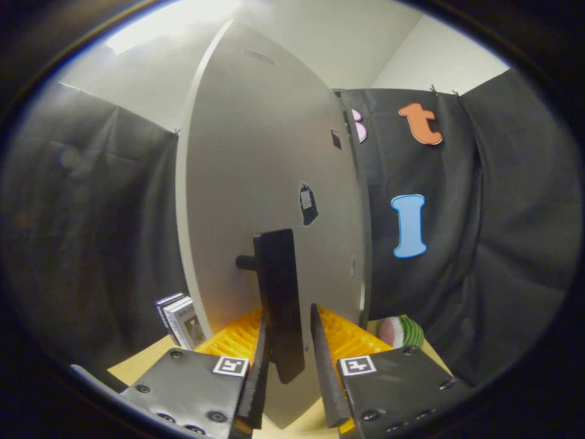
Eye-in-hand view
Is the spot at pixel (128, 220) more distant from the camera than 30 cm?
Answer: yes
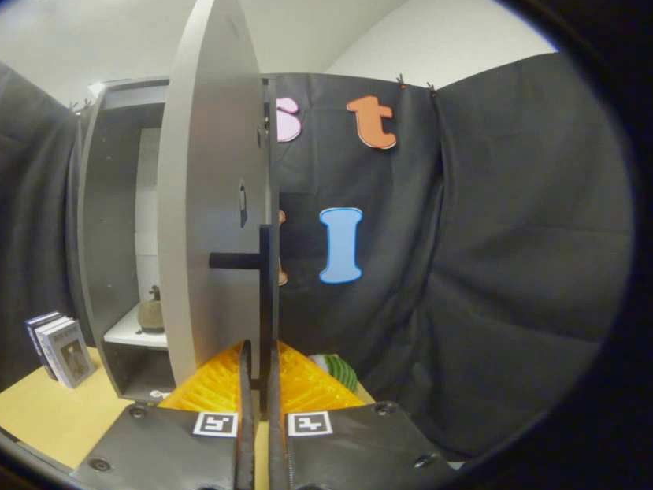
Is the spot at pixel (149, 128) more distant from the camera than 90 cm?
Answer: no
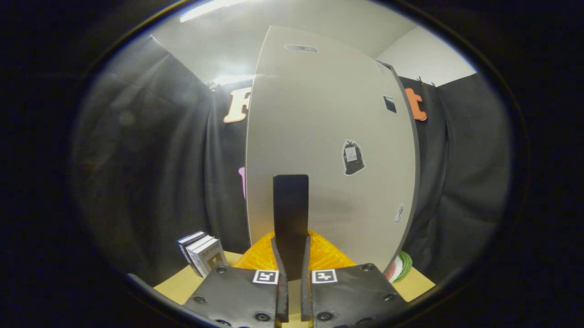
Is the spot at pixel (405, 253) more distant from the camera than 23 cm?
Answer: yes
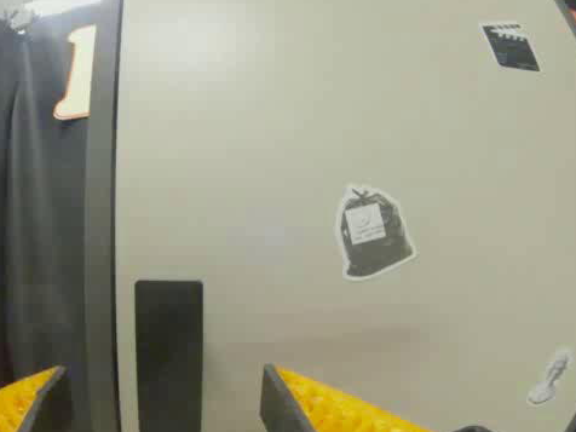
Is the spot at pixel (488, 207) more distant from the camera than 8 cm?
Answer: yes
